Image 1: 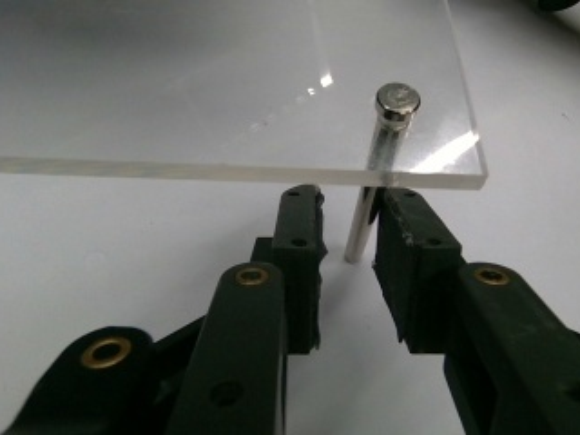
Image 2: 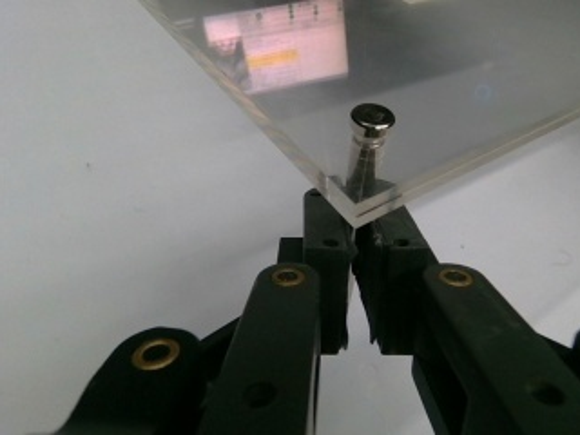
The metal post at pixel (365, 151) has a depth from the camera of 9.1 centimetres.
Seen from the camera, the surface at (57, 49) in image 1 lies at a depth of 15.6 centimetres.
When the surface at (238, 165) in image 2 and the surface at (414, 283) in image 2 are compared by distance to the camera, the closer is the surface at (414, 283) in image 2.
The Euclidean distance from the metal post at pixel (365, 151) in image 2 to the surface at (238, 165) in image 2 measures 9.5 centimetres.
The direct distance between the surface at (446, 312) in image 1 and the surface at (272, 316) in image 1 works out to 3.6 centimetres.
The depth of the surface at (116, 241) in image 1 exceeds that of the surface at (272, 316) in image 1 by 6.0 centimetres.
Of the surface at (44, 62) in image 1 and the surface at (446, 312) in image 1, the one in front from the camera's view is the surface at (446, 312) in image 1.
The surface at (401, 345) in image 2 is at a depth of 8.2 centimetres.
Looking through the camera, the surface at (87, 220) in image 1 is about 12.3 centimetres away.
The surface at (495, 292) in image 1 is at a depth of 6.3 centimetres.
